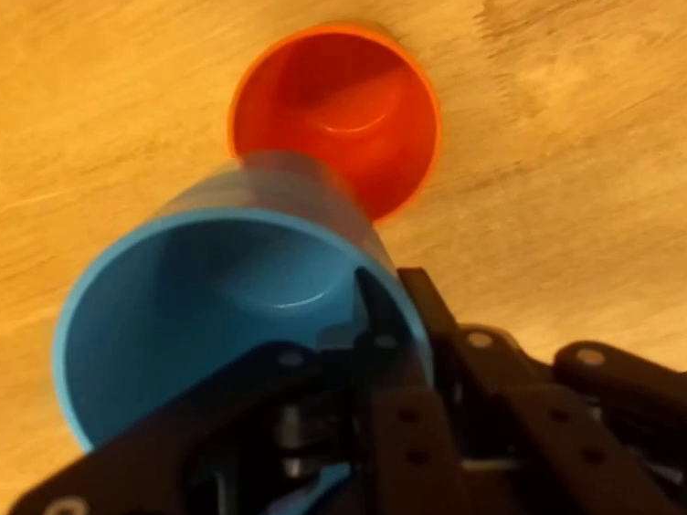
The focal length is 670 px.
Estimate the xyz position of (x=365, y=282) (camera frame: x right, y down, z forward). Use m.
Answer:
(0.005, 0.006, 0.153)

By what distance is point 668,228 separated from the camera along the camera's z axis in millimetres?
339

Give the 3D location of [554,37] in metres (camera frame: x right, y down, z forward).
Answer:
(0.091, -0.096, 0.300)

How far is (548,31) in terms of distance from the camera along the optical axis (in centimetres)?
29.9

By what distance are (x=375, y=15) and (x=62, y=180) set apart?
0.187 meters

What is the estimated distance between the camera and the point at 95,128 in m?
0.336

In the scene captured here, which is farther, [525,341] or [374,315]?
[525,341]

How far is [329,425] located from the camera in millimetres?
122

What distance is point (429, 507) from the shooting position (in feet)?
0.258

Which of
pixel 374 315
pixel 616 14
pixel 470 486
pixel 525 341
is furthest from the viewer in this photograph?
pixel 525 341

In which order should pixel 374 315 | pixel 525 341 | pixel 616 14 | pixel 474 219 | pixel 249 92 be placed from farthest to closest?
pixel 525 341, pixel 474 219, pixel 616 14, pixel 249 92, pixel 374 315

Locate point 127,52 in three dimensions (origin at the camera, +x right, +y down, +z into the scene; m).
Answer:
(-0.105, -0.100, 0.316)

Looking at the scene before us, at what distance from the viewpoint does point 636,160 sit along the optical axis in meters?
0.324

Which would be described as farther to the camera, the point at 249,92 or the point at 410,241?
the point at 410,241

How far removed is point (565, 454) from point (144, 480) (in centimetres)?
5.6

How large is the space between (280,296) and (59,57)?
0.195 m

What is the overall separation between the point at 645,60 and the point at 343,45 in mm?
131

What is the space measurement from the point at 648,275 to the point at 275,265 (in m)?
0.223

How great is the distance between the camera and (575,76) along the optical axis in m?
0.308

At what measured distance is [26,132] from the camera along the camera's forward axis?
341mm

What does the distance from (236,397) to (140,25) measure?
0.255 m

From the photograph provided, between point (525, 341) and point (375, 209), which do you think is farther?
point (525, 341)

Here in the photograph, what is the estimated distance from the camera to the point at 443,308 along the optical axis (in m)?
0.149
